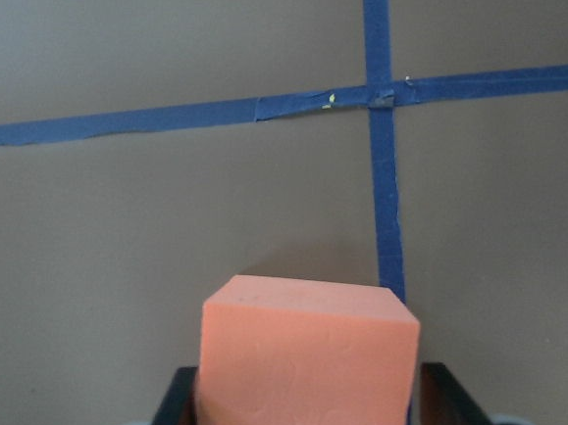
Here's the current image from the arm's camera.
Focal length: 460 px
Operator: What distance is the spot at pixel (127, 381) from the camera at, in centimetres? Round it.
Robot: 19 centimetres.
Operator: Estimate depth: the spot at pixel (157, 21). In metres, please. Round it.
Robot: 0.19 metres.
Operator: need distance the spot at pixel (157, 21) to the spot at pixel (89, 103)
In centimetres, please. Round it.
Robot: 4 centimetres.
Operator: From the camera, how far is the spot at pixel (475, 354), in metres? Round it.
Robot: 0.18 metres.
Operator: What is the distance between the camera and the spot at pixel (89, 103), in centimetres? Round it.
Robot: 19 centimetres.
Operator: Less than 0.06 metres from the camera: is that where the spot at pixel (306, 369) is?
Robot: No.
